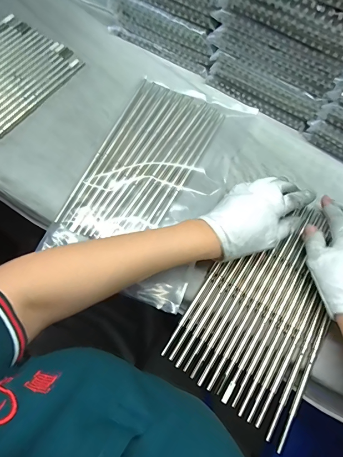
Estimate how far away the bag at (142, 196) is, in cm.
43.5
